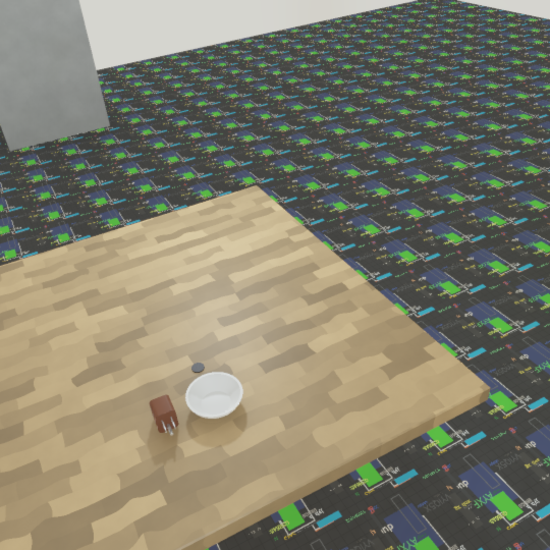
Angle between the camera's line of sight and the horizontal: 37 degrees
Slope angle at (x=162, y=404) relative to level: 1 degree
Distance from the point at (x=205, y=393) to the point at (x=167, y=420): 3.0 in
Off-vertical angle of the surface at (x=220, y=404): 90 degrees
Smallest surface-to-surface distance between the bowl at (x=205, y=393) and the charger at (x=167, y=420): 0.8 in
